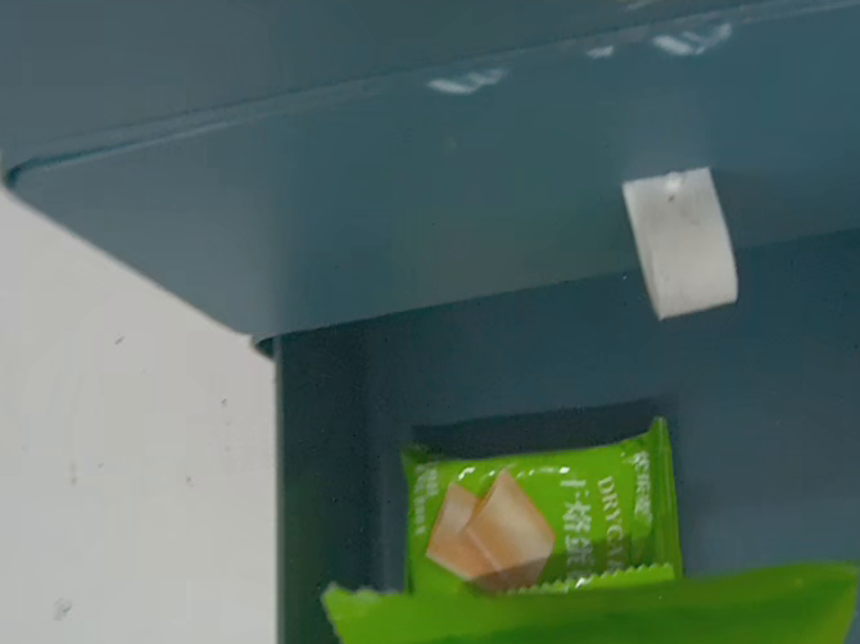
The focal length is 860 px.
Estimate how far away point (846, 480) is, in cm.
24.2
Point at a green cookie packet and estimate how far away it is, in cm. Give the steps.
Location: (535, 520)
Edge pixels: (408, 526), (673, 496)
Size in the image = √((673 - 408)² + (526 - 496)²) = 267 px
Actual size ≈ 7.2 cm
Distance from the camera = focal length × actual size / size in the image = 860 × 7.2 / 267 = 23.2 cm
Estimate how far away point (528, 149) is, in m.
0.130
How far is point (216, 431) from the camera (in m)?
0.262
